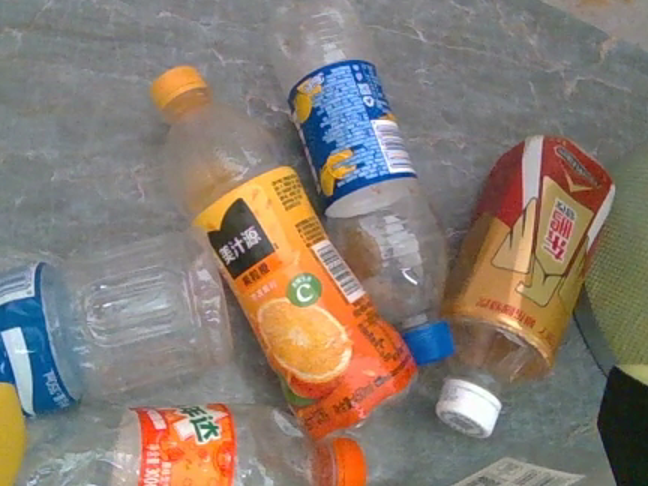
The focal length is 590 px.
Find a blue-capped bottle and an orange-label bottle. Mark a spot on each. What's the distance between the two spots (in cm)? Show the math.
Blue-capped bottle: at (384, 228), depth ≈ 31.7 cm
Orange-label bottle: at (341, 360), depth ≈ 26.9 cm
Offset across the image ≈ 6.2 cm
Depth offset = 31.7 - 26.9 = 4.8 cm
Straight-line distance = √(offset across the image² + depth offset²) = √(6.2² + 4.8²) = 7.8 cm
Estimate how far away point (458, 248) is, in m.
0.39
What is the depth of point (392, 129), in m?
0.34
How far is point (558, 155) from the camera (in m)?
0.36
